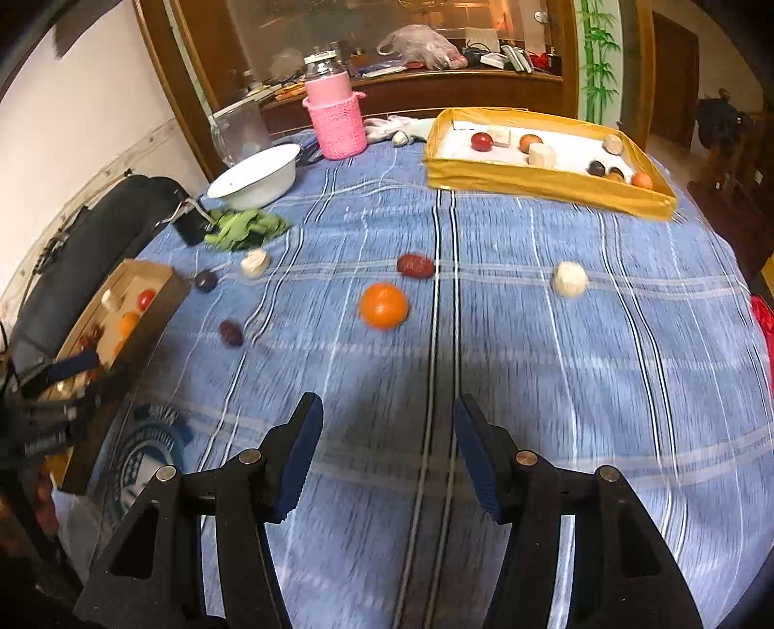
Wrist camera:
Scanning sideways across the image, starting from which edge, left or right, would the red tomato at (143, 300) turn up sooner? left
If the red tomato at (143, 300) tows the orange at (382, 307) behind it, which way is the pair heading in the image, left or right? left
